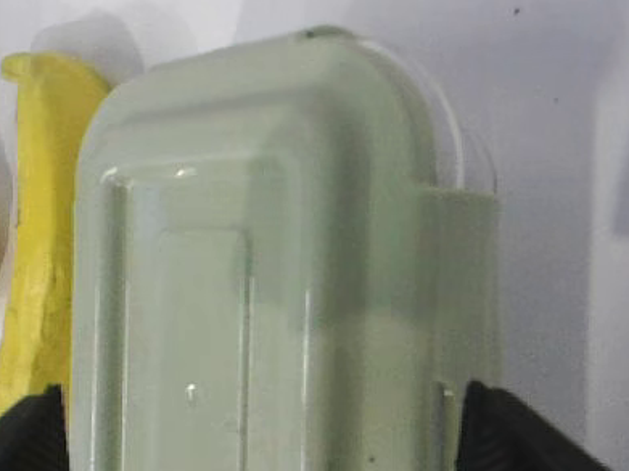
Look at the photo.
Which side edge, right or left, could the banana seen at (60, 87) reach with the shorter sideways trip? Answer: left
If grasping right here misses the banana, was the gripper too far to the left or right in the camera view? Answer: right
